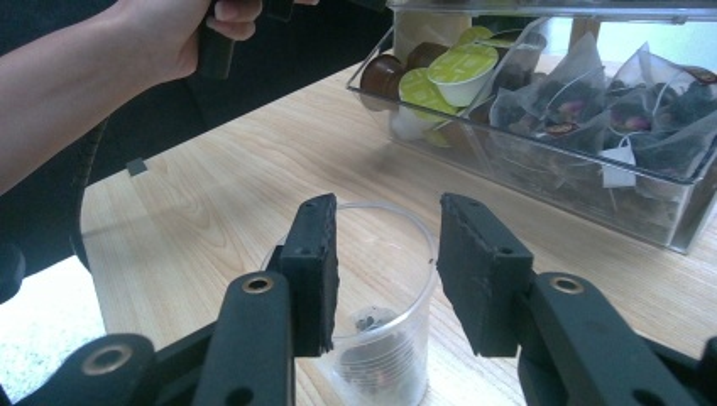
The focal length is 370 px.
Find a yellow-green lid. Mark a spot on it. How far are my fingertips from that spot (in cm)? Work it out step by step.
Where the fingertips would meet: at (386, 224), depth: about 11.2 cm
Yellow-green lid: at (469, 60), depth: about 28.1 cm
Ahead = object depth - fingertip depth = 28.1 - 11.2 = 16.9 cm
Right of the fingertips: about 7.7 cm
Down from the fingertips: about -11.6 cm
Total distance = sqrt(ahead^2 + right^2 + down^2) = sqrt(16.9^2 + 7.7^2 + (-11.6)^2) = 21.9 cm
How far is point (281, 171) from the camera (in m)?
0.392
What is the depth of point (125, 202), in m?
0.407
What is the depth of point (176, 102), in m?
1.091
